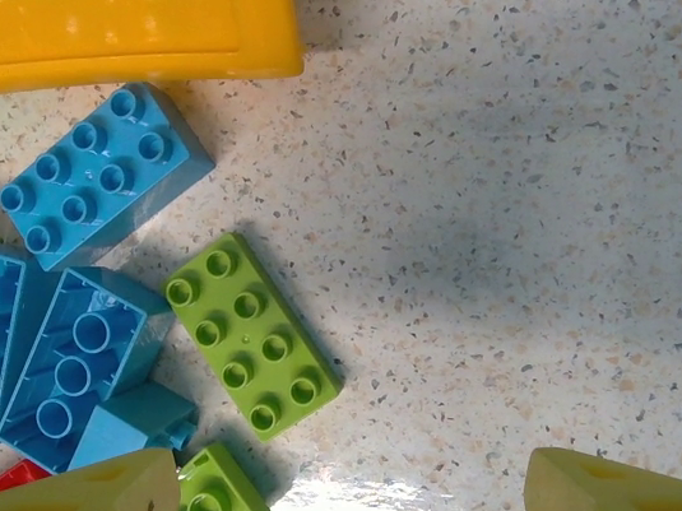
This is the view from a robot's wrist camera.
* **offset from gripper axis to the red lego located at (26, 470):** 0.108 metres left, then 0.056 metres down.
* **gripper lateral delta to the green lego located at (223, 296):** 0.041 metres left.
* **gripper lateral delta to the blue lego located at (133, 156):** 0.067 metres left.
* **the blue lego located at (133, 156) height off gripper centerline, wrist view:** 0.041 metres up.
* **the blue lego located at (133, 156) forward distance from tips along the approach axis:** 0.089 metres.
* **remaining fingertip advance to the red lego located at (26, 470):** 0.053 metres.
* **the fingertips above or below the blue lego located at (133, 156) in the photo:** Below.
